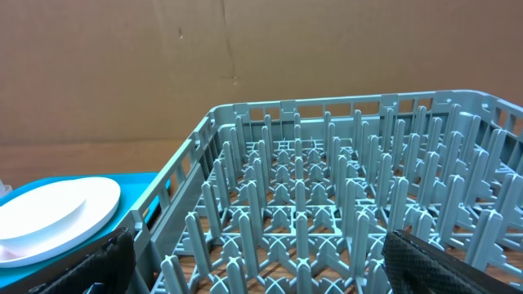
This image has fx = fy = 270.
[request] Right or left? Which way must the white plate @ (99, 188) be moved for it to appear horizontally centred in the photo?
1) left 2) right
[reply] 2
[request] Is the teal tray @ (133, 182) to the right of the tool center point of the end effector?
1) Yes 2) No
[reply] 2
